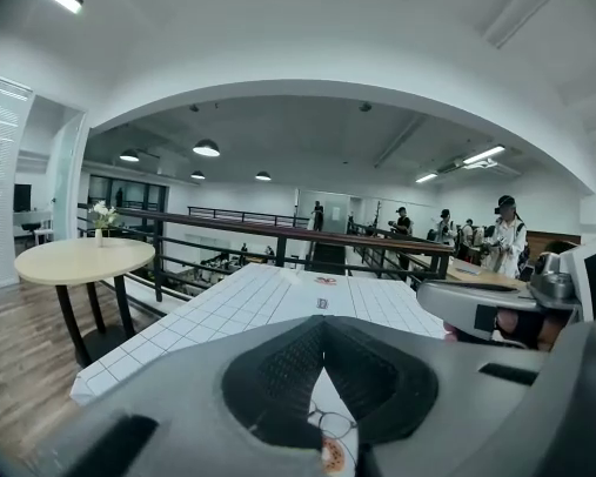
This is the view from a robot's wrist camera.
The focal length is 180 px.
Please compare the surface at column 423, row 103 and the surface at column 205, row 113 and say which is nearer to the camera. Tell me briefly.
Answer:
The closer one is the surface at column 423, row 103.
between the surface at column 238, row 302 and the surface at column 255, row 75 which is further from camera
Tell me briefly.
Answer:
That's the surface at column 255, row 75.
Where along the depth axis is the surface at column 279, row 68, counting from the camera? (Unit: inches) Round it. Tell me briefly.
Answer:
Estimated at 43 inches.
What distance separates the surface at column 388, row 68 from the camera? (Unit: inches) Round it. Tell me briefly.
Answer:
The surface at column 388, row 68 sits about 37 inches away.
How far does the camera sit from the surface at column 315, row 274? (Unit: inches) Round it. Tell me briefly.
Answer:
I'd say 41 inches.
